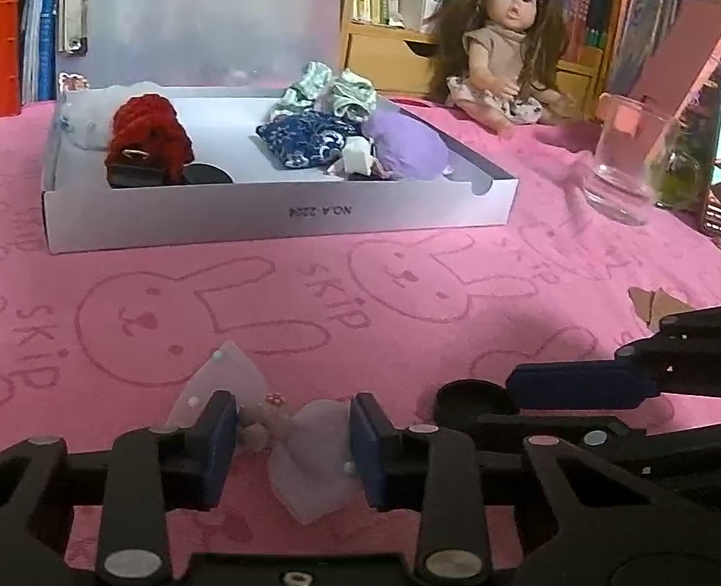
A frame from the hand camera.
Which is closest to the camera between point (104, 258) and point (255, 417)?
point (255, 417)
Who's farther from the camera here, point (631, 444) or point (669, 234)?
point (669, 234)
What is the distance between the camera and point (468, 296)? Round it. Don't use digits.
twenty-nine centimetres
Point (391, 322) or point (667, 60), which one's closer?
point (391, 322)
